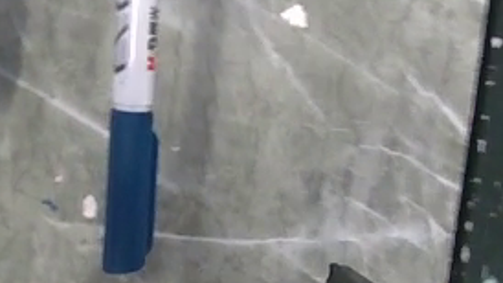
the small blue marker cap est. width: 1.2 cm.
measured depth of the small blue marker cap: 17.7 cm.
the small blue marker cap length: 4.1 cm.
